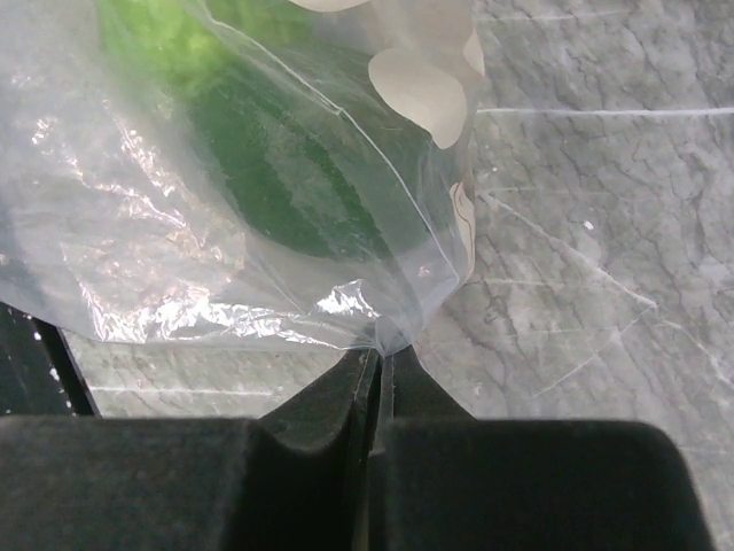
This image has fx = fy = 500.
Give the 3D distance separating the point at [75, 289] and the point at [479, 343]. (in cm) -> 20.0 cm
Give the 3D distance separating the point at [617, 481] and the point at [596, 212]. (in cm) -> 20.5 cm
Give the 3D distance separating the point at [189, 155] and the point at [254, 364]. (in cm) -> 10.1 cm
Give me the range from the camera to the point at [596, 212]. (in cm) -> 21.2 cm
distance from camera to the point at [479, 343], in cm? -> 22.5 cm
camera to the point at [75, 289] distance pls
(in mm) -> 256 mm
